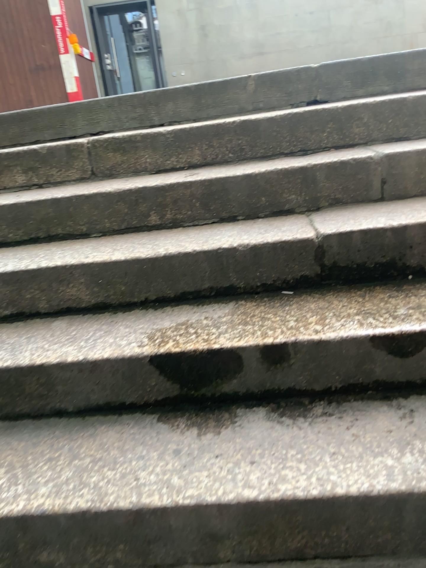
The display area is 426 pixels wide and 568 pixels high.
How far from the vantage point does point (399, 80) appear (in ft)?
6.66

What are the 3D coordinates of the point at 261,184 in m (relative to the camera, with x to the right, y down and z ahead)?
(0.18, -0.34, 1.69)

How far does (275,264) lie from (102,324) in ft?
1.85

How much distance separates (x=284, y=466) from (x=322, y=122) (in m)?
1.39

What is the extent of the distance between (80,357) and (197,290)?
0.44m

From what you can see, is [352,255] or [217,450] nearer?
[217,450]

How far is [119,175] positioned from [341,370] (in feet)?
4.11

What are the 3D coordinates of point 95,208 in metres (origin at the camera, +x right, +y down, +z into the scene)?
(-0.44, -0.26, 1.76)

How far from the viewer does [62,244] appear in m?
1.73

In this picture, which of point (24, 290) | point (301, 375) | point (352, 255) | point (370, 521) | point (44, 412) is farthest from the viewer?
point (24, 290)

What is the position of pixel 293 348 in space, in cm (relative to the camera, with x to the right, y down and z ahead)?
(20, 18, 118)

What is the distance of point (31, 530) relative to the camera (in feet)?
3.41

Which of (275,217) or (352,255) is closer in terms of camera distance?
(352,255)

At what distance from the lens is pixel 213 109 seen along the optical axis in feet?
7.13

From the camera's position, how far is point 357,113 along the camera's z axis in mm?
1866

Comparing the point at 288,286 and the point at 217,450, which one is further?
the point at 288,286

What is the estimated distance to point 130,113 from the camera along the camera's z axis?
2.21 meters

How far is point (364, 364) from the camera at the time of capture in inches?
47.0

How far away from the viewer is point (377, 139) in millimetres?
1854

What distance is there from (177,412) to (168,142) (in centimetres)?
117

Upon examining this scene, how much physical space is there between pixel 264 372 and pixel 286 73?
1520 mm

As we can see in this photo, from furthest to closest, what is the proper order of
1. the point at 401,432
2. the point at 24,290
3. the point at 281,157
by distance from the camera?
the point at 281,157
the point at 24,290
the point at 401,432

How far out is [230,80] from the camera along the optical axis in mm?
2158
